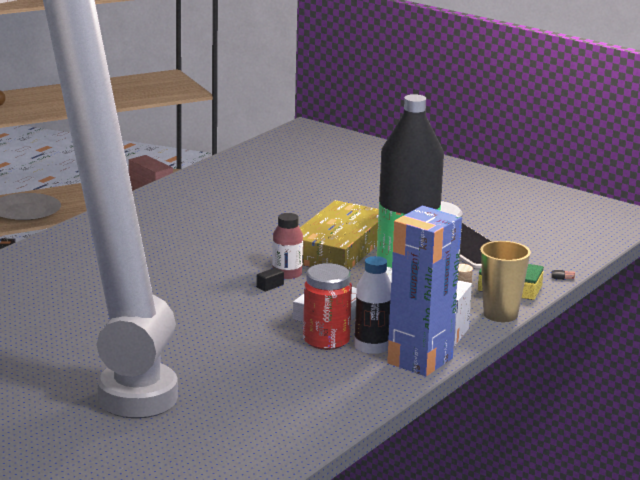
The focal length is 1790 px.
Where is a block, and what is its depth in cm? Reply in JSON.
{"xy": [270, 279], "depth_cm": 261.9}
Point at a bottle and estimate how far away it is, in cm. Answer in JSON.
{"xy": [373, 307], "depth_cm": 242.1}
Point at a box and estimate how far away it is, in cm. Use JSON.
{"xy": [340, 235], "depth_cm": 271.4}
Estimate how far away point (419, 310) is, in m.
2.361
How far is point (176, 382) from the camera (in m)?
2.291
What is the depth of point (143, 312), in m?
2.234
